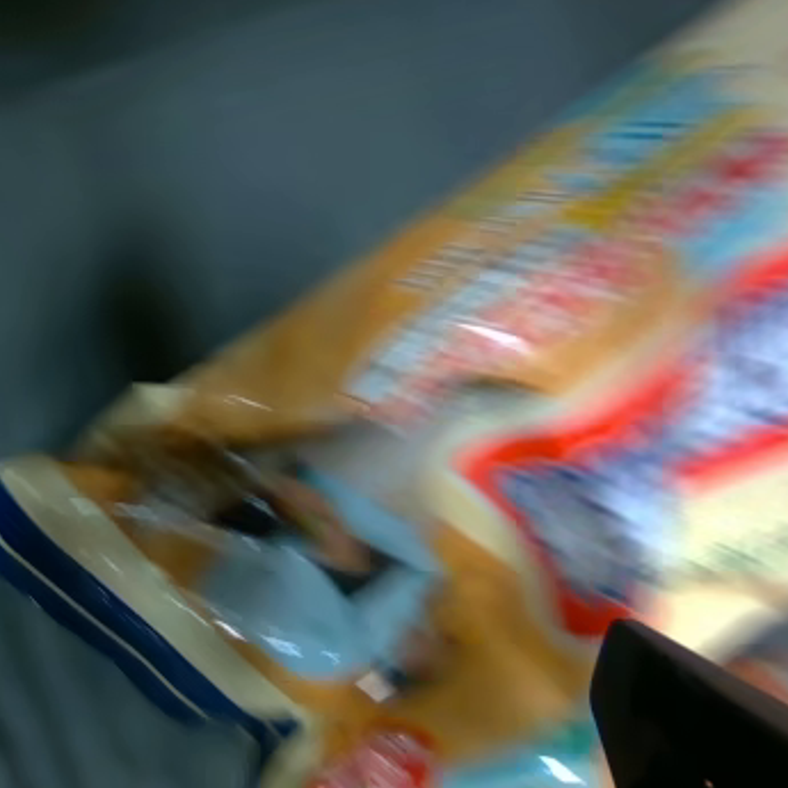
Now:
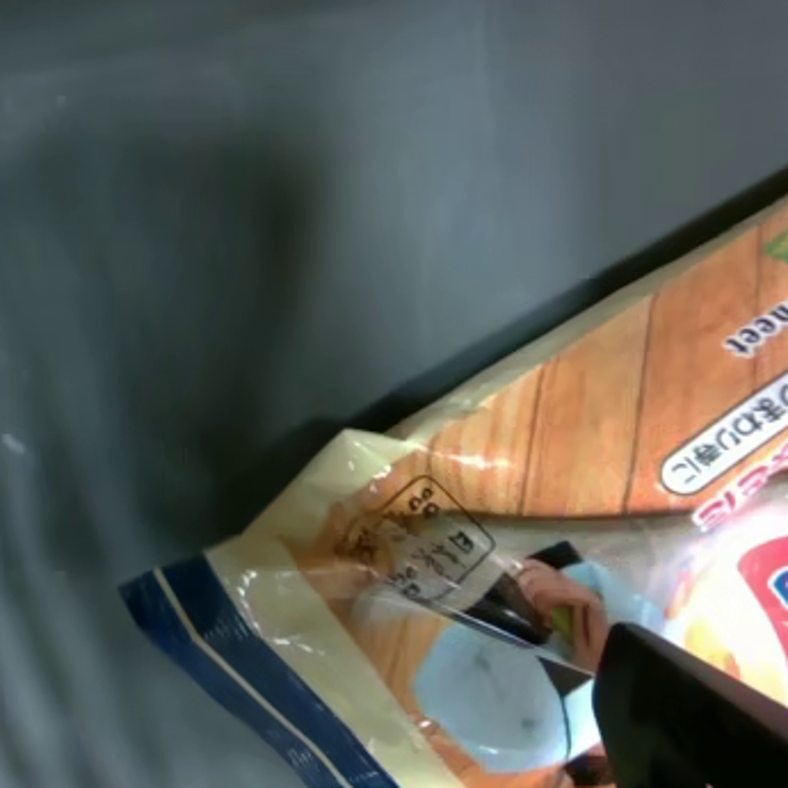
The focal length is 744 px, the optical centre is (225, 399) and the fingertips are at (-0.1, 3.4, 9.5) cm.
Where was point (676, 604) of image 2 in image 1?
[410, 508]
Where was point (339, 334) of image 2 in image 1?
[150, 321]
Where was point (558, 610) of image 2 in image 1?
[314, 522]
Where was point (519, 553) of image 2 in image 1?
[270, 470]
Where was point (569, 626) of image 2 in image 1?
[333, 537]
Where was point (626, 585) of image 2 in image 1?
[354, 492]
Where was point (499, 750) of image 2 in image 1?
[305, 656]
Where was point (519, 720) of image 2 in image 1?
[316, 626]
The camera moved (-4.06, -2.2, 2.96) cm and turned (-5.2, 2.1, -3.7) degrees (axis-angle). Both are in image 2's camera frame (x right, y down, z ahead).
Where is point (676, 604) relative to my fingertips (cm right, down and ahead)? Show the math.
Match in image 1: (410, 508)
Lens distortion: small
Without the rotation = (410, 508) rotated by (5.2, -2.1, 3.7) degrees = (375, 450)
Disparity in x = 375 − 676 = -301 px
Pixels from centre = 375 − 225 = 150 px
Depth = (focal length × move right − pixels from centre × move ahead) / disparity = (744 × (-4.06) − 150 × 2.96) / (-301) = (-3020.64 − 444) / (-301) = -3464.64 / (-301) = 11.5 cm
Right of the camera = (x − centre x) × depth / focal length = (676 − 225) × 11.5 / 744 = 7.0 cm
Down from the camera = (y − centre y) × depth / focal length = (604 − 399) × 11.5 / 744 = 3.2 cm
Offset = (right, down, depth) − fingertips = (7.0, 3.2, 11.5) − (-0.1, 3.4, 9.5) = (7.1, -0.2, 2.0) cm
Would the fingertips close on that exact spot? no
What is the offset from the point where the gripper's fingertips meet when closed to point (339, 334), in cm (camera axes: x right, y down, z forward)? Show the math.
Match in image 1: (150, 321)
Lens distortion: small
Without the rotation = (150, 321) rotated by (5.2, -2.1, 3.7) degrees = (129, 246)
Disparity in x = 129 − 339 = -210 px
Pixels from centre = 129 − 225 = -96 px
Depth = (focal length × move right − pixels from centre × move ahead) / disparity = (744 × (-4.06) − (-96) × 2.96) / (-210) = (-3020.64 − (-284.16)) / (-210) = -2736.48 / (-210) = 13.0 cm
Right of the camera = (x − centre x) × depth / focal length = (339 − 225) × 13.0 / 744 = 2.0 cm
Down from the camera = (y − centre y) × depth / focal length = (334 − 399) × 13.0 / 744 = -1.1 cm
Offset = (right, down, depth) − fingertips = (2.0, -1.1, 13.0) − (-0.1, 3.4, 9.5) = (2.1, -4.5, 3.5) cm
Would the fingertips close on that exact spot? no
